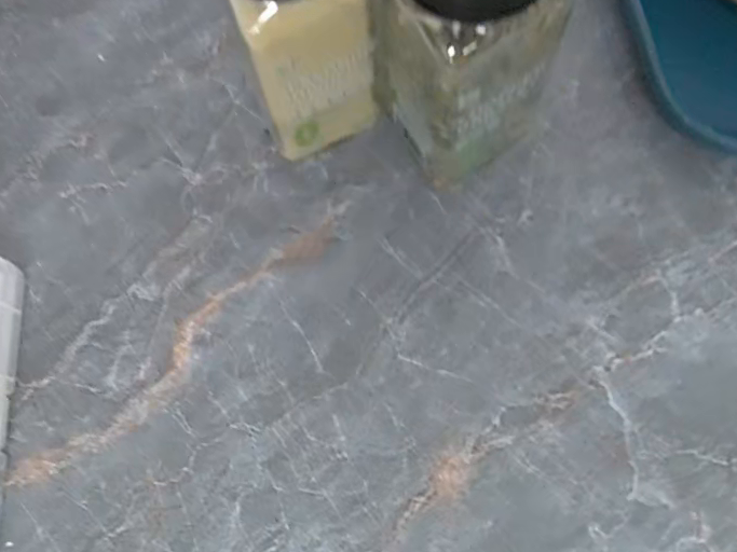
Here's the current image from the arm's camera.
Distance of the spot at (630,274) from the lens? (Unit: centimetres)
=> The camera is 28.2 centimetres from the spot at (630,274).
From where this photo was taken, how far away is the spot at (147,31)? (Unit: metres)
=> 0.319 metres.
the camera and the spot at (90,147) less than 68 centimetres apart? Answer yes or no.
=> yes
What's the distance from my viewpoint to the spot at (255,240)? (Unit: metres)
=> Maybe 0.292 metres.
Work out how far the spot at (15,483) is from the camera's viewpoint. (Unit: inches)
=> That's 10.7 inches.
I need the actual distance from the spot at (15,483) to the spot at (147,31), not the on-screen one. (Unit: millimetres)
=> The distance is about 186 millimetres.
